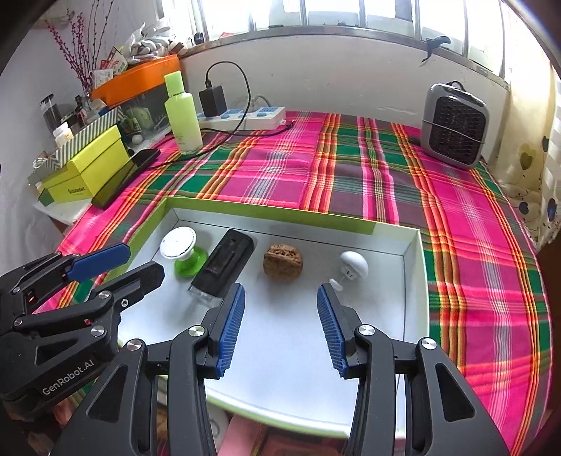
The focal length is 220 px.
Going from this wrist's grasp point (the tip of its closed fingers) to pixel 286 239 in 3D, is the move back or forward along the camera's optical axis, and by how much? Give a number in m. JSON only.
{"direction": "forward", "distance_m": 0.066}

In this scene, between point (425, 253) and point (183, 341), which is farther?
point (425, 253)

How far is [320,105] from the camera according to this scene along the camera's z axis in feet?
1.573

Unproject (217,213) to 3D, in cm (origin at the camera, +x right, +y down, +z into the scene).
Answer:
(-5.8, -2.2, 20.0)

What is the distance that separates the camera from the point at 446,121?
22.3 cm

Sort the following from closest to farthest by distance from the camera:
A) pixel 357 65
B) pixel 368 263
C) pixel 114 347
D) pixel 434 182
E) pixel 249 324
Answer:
pixel 114 347 < pixel 249 324 < pixel 368 263 < pixel 434 182 < pixel 357 65

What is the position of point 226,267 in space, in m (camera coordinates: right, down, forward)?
(-0.040, 0.024, 0.160)

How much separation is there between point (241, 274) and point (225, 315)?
8.8 centimetres

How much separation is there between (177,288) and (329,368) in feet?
0.456

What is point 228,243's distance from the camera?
6.83 inches

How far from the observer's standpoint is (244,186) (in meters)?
0.257

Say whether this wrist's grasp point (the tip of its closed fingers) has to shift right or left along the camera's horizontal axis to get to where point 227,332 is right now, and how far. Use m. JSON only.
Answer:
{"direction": "left", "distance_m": 0.022}

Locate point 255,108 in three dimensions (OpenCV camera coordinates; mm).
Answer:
(-49, -268, 400)

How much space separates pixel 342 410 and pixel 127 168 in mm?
473

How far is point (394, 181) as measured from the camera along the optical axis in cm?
24.1

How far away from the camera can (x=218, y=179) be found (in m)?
0.275

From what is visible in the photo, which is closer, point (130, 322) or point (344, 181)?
point (130, 322)

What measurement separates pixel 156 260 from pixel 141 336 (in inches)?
3.13

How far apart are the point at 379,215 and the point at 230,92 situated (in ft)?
1.797

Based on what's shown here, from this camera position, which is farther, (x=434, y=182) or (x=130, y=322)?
(x=434, y=182)

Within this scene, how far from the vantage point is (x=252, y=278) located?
6.83 inches

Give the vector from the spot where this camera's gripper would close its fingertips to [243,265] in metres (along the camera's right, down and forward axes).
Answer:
(-0.030, -0.012, 0.047)

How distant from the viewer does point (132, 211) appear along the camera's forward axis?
26.0cm

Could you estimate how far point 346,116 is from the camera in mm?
405

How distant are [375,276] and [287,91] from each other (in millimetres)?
518

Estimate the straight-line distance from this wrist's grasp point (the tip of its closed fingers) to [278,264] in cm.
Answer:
3.2

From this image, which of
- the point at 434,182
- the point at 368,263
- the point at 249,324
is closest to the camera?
the point at 249,324
